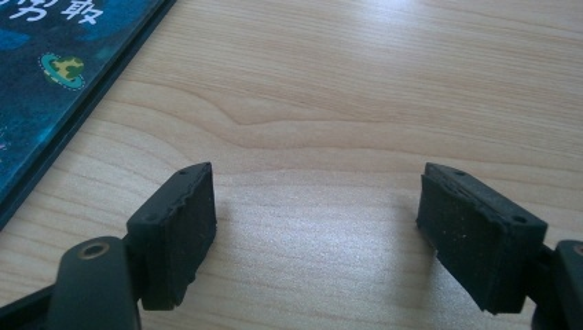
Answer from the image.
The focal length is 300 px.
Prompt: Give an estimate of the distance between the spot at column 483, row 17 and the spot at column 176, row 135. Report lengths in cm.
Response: 17.5

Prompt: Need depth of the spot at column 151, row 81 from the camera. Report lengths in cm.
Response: 14.2

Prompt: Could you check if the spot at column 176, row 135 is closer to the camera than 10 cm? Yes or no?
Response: no

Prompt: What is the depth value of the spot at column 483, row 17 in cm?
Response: 16.6

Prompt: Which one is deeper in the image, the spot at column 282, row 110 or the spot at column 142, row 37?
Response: spot at column 142, row 37

